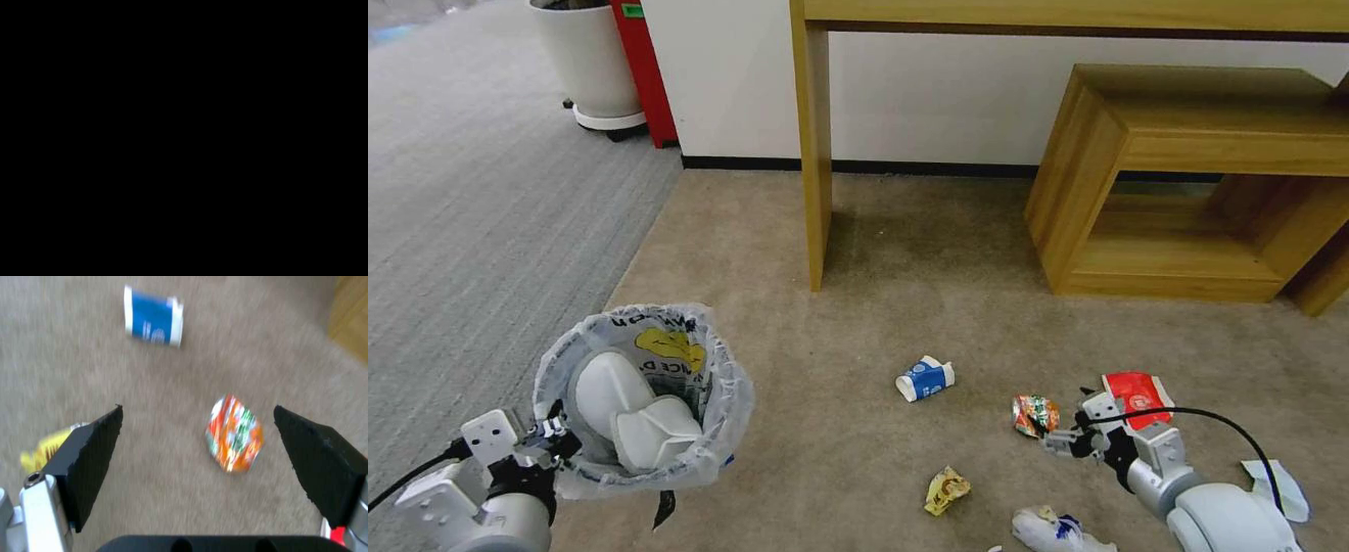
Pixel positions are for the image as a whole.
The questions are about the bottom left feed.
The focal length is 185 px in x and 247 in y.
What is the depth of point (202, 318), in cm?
39.5
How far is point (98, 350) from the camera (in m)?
0.322
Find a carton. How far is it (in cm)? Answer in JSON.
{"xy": [152, 316], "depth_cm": 33.6}
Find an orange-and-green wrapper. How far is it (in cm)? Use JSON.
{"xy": [235, 432], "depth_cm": 28.0}
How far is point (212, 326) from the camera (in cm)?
39.3
